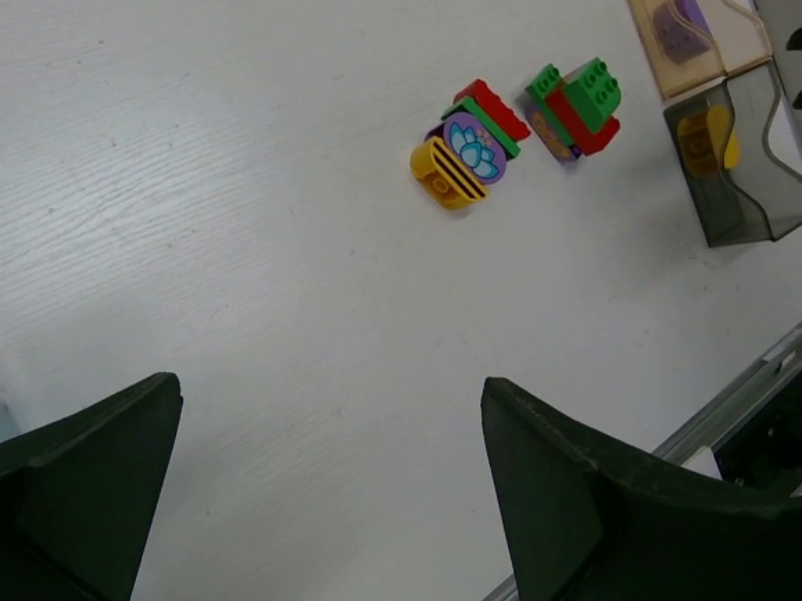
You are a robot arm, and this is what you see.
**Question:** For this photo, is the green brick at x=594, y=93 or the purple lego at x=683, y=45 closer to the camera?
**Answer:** the green brick

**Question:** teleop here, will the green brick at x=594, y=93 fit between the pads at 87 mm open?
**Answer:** yep

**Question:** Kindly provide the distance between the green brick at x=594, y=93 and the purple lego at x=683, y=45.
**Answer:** 188 mm

